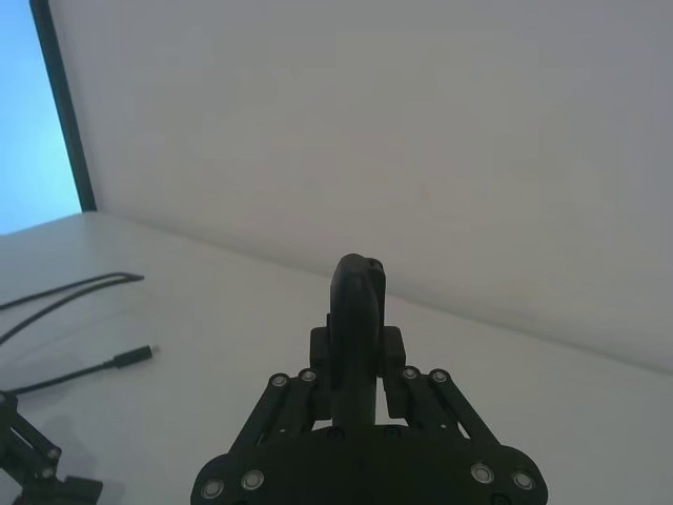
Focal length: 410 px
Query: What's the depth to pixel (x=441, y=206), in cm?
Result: About 42.8 cm from the camera.
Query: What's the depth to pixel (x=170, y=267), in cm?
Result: About 51.7 cm from the camera.
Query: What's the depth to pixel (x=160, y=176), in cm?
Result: About 61.2 cm from the camera.
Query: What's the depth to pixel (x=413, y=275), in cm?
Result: About 47.5 cm from the camera.
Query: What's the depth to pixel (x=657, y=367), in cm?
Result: About 38.7 cm from the camera.
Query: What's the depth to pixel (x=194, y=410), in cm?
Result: About 30.6 cm from the camera.
